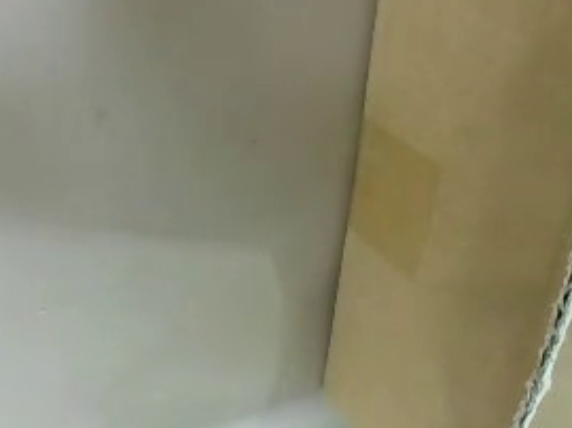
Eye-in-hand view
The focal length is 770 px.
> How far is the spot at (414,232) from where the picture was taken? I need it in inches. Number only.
10.8
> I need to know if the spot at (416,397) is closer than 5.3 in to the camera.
No.
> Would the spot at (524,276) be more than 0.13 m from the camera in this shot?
Yes.
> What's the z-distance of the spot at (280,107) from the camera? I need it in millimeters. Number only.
266
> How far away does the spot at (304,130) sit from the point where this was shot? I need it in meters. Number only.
0.277
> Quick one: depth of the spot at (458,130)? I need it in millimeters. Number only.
243
